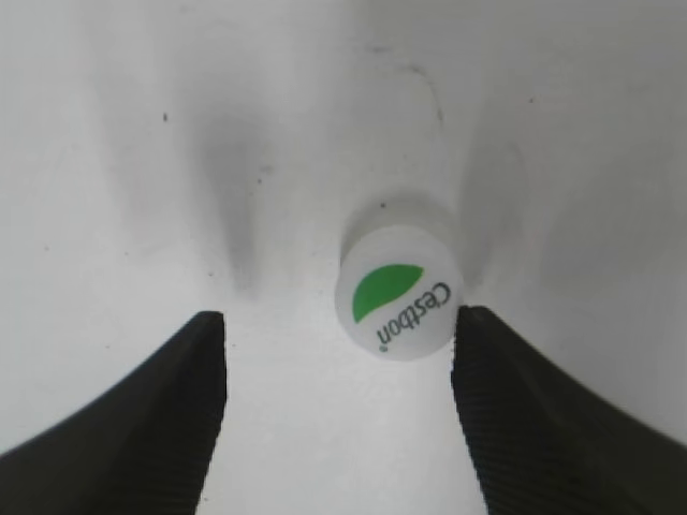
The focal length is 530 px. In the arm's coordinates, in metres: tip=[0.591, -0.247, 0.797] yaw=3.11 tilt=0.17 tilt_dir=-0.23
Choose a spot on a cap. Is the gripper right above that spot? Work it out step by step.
Cap: pixel (399, 291)
Going straight down, the gripper lands at: (343, 339)
Error right in the image ≈ 0.013 m
Error up in the image ≈ 0.014 m
Image right, in the arm's axes = (cos(yaw), sin(yaw)) = (cos(3.11), sin(3.11)) = (-1.000, 0.032)
Image up, in the arm's axes = (-sin(yaw), cos(yaw)) = (-0.032, -1.000)
Move = error right × image right + error up × image up = 0.013 × (-1.000, 0.032) + 0.014 × (-0.032, -1.000) = (-0.013, -0.014) m
Target = tip + move = (0.591, -0.247) + (-0.013, -0.014) = (0.578, -0.261) m
Distance to move = √((-0.013)² + (-0.014)²) = 0.019 m
Lined up (within 0.02 m)? 0.019 < 0.02, so yes
